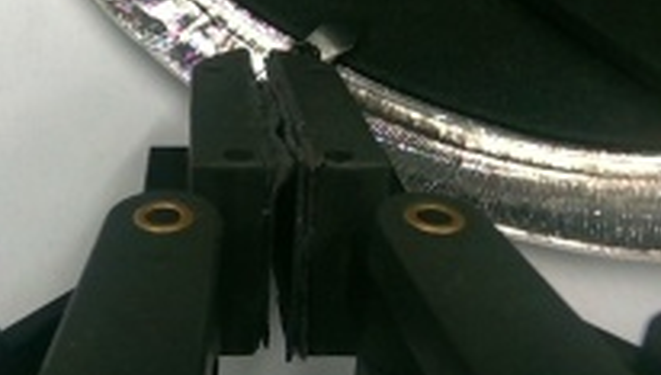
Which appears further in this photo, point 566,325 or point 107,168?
point 107,168

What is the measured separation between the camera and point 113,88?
114 mm

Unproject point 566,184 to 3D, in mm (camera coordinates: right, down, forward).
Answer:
(32, -1, 103)

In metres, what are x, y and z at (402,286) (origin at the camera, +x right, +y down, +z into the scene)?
(0.006, 0.009, 0.067)

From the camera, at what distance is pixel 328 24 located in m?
0.11

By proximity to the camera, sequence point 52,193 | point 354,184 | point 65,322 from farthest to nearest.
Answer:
1. point 52,193
2. point 354,184
3. point 65,322

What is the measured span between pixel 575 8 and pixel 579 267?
4.0cm

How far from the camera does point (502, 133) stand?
0.10 metres

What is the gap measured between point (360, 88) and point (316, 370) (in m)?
0.04

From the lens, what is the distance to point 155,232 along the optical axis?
67mm

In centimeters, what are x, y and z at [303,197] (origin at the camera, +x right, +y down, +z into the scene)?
(-0.3, 0.1, 7.8)

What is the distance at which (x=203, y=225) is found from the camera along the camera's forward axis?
69mm

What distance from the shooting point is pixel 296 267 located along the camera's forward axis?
80 millimetres

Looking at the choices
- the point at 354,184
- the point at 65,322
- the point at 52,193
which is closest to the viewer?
the point at 65,322

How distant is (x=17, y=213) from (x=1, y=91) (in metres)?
0.02

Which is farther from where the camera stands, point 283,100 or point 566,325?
point 283,100

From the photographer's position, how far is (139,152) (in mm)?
110

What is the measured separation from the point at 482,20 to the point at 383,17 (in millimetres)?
16

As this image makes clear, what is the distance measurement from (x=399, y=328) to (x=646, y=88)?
6.5cm

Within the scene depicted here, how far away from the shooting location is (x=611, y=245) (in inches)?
4.01

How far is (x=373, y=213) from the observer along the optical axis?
77 mm

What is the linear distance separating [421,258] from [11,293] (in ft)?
0.21

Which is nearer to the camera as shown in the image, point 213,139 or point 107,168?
point 213,139
